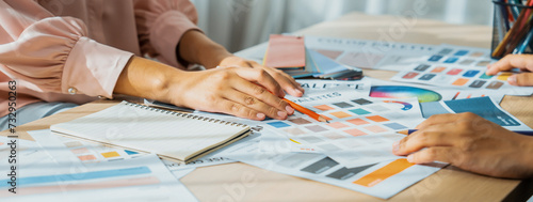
The longest visible dimension of the spiral notebook at <155, 131> is 22 centimeters.
Going straight from the spiral notebook at <155, 131> to the orange pencil at <306, 111> covers 19 centimeters.
